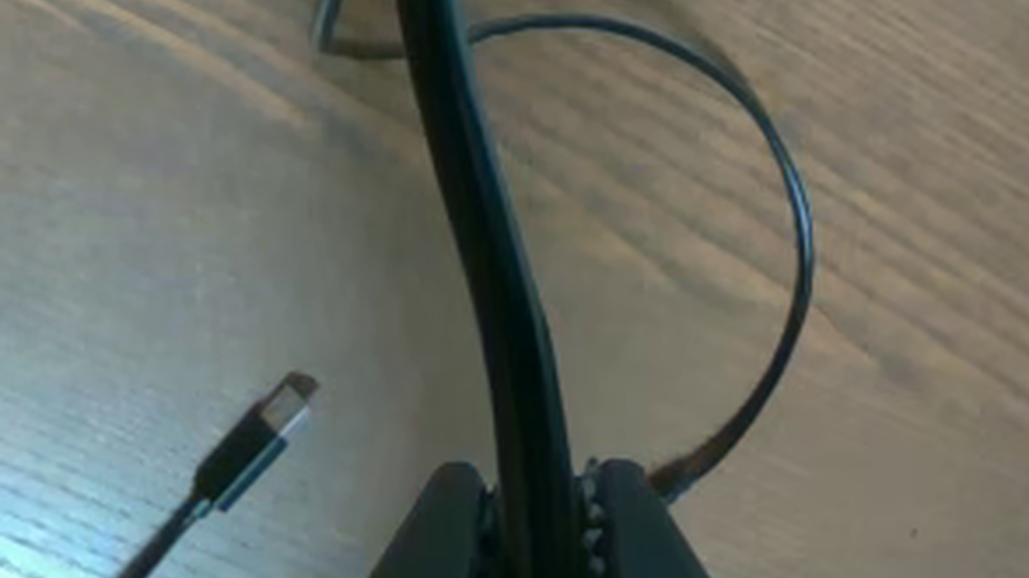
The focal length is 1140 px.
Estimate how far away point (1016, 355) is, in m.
0.435
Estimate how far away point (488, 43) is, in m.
0.391
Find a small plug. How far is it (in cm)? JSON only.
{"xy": [239, 457], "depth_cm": 34.9}
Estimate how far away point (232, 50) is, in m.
0.366
